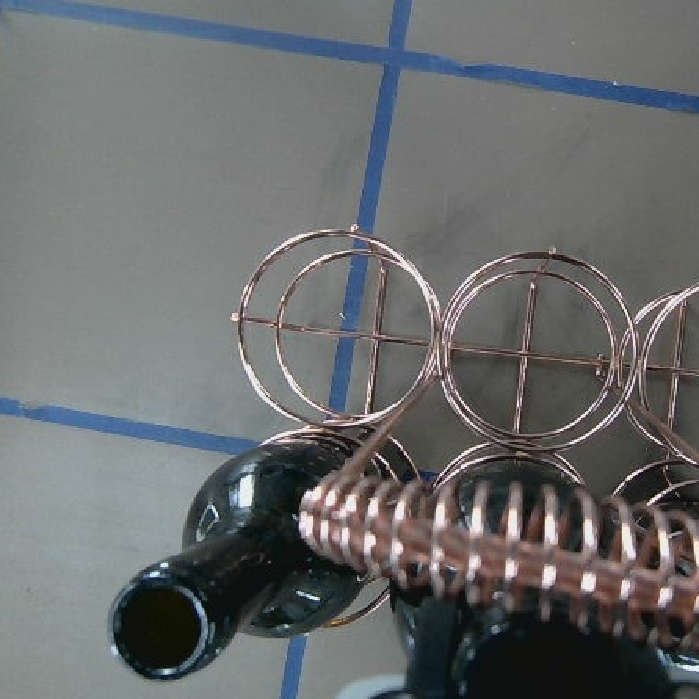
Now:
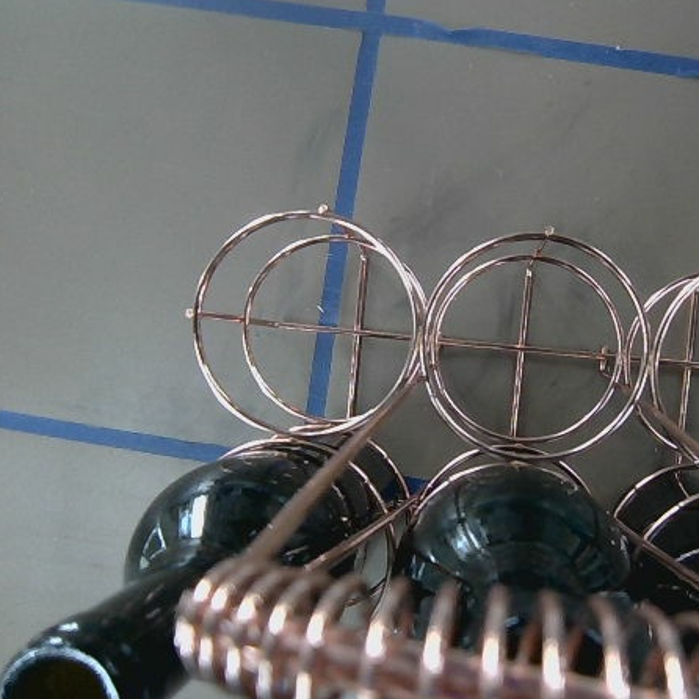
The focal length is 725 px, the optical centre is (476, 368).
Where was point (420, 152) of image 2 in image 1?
[435, 175]
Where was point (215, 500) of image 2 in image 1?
[260, 479]
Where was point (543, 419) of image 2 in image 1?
[543, 418]
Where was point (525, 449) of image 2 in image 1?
[527, 443]
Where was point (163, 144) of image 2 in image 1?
[202, 165]
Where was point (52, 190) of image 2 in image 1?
[99, 205]
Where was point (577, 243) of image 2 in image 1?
[576, 261]
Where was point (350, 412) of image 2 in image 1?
[368, 410]
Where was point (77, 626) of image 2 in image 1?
[169, 565]
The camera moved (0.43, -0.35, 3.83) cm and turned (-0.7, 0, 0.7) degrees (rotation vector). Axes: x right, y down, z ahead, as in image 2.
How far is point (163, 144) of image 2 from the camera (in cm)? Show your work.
Same point in image 1: (202, 165)
Lens distortion: small
Corrected for the turn = (202, 165) rotated by (0.7, 0, -0.7) degrees = (199, 159)
Disparity in x = 199 - 163 = 36 px
Pixels from centre = 199 - 476 = -277 px
Depth = (focal length * move right - pixels from centre * move ahead) / disparity = (725 * 0.43 - (-277) * 3.83) / 36 = (311.75 - (-1060.91)) / 36 = 1372.66 / 36 = 38.1 cm
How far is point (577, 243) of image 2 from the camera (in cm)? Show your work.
Same point in image 1: (576, 261)
Lens distortion: small
Corrected for the turn = (576, 261) rotated by (0.7, 0, -0.7) degrees = (575, 251)
Disparity in y = 251 - 243 = 8 px, too small to triangulate
Depth: about 37.5 cm
